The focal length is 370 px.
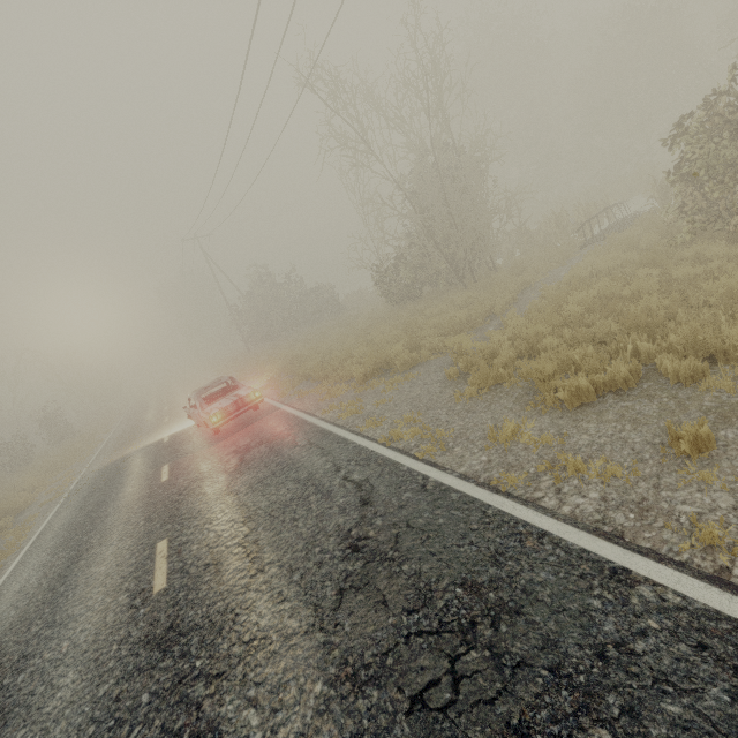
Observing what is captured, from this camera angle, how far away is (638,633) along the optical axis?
7.80ft

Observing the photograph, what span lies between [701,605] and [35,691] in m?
6.54

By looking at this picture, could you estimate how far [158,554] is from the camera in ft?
19.3

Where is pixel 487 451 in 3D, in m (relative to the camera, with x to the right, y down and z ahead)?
(1.67, 1.17, 5.21)

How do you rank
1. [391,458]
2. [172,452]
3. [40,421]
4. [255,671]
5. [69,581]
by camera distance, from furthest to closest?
1. [40,421]
2. [172,452]
3. [69,581]
4. [391,458]
5. [255,671]

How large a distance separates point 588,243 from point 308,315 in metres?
23.4

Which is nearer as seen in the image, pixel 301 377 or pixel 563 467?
pixel 563 467

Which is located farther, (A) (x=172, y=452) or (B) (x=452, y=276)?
(B) (x=452, y=276)

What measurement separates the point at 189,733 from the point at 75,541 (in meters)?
7.31

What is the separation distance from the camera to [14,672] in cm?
468

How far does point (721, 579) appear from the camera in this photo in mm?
2572

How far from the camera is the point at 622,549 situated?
9.73ft

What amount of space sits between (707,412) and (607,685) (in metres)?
3.40

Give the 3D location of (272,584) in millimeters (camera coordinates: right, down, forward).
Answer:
(-1080, 2413, 4141)

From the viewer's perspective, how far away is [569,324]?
8.12 metres

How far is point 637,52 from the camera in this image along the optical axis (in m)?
27.6

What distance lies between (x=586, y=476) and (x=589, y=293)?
245 inches

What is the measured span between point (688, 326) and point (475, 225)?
12.0 m

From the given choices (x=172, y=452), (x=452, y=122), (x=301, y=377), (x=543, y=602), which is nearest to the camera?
(x=543, y=602)

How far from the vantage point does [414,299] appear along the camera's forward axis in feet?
67.0

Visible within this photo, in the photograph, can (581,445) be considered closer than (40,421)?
Yes

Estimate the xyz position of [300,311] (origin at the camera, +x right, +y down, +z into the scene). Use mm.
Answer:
(-6182, -5143, 33250)
